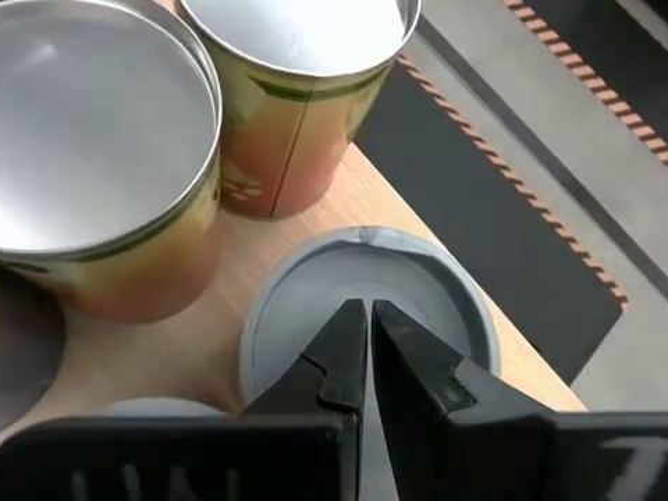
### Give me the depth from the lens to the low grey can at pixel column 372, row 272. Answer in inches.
Roughly 4.7 inches.

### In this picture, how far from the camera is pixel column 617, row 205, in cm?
I'd estimate 154.8 centimeters.

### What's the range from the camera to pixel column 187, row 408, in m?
The depth is 0.097 meters.

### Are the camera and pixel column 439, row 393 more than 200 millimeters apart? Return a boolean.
False

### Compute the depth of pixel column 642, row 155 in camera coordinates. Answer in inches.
64.7 inches, roughly.

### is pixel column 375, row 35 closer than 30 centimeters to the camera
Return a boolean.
True

